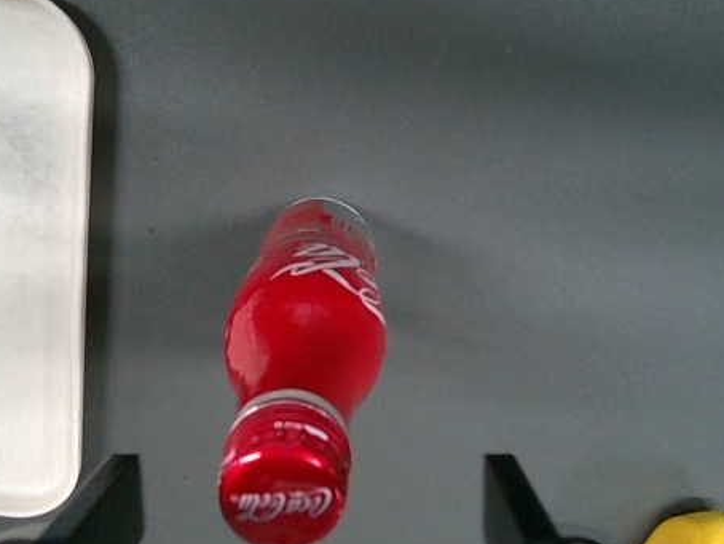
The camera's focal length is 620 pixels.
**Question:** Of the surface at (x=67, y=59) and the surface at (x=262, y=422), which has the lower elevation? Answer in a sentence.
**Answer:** The one that's lower is the surface at (x=67, y=59).

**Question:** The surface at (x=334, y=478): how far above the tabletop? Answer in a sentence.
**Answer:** The surface at (x=334, y=478) is 7.1 in above the tabletop.

